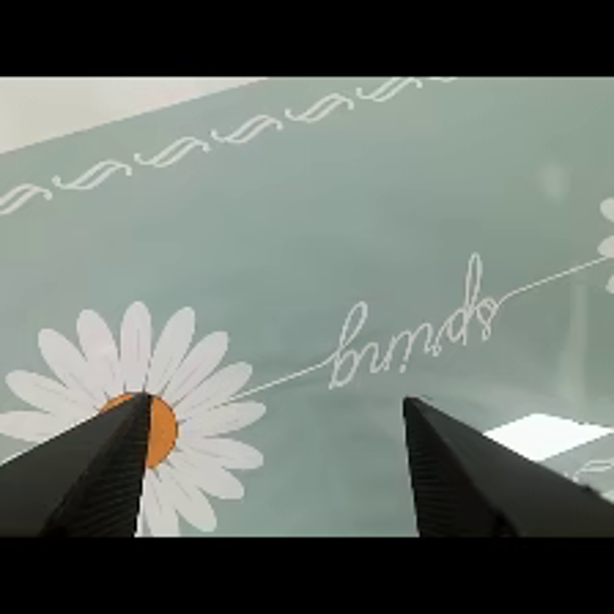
Which has the larger distance to the camera, the point at (212, 209) or the point at (549, 234)? Return JSON. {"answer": "point at (549, 234)"}
Find the depth of the point at (533, 127). Report lengths in mm. Roughly is fine. Return JSON. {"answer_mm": 332}
Give the 3D distance separating the point at (344, 108) and the point at (502, 346). Report lengths in mm. Roughly is fine. Return JSON. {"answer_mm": 148}
how far away is the point at (344, 108) from the camera in this shot
Report lengths in mm. Roughly is fine. Return JSON. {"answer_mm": 304}
Estimate depth: the point at (560, 223). Report lengths in mm. Roughly is fine. Return JSON. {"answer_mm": 344}
